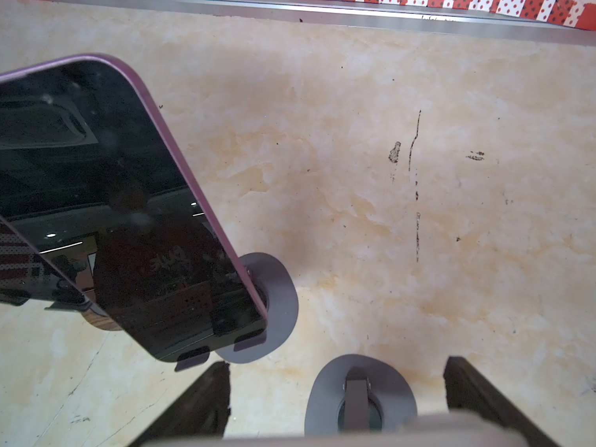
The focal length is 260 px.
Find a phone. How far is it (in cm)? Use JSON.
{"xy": [71, 161], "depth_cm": 9.8}
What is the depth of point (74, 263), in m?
0.119
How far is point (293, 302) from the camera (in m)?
0.229
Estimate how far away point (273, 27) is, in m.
0.320
